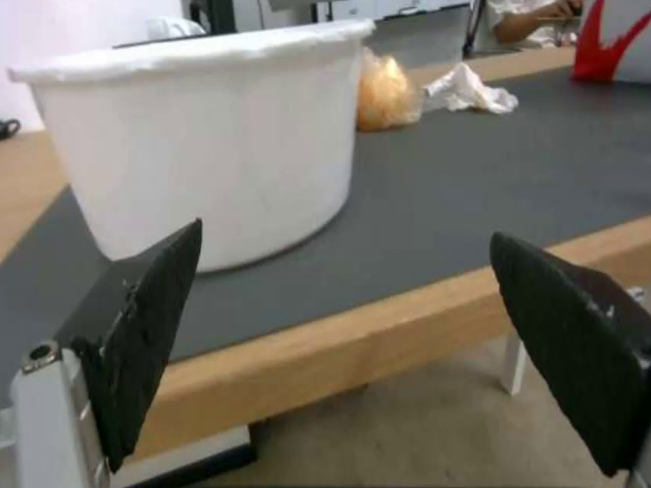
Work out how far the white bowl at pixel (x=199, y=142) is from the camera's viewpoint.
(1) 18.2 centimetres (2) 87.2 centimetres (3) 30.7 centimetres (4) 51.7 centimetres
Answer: (1)
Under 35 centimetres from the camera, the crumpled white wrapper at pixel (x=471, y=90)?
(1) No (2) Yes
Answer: (1)
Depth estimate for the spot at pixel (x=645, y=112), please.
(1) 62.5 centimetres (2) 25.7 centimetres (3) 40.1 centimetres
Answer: (3)
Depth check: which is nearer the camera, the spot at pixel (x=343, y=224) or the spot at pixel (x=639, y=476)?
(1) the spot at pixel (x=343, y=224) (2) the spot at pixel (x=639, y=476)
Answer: (2)
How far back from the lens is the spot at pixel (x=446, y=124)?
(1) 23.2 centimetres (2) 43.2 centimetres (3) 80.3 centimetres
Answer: (2)
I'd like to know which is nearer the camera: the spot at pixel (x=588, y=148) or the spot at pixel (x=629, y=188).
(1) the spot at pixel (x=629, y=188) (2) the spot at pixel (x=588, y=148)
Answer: (1)
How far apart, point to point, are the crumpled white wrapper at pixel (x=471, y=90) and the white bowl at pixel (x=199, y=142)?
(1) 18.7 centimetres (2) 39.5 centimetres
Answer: (2)
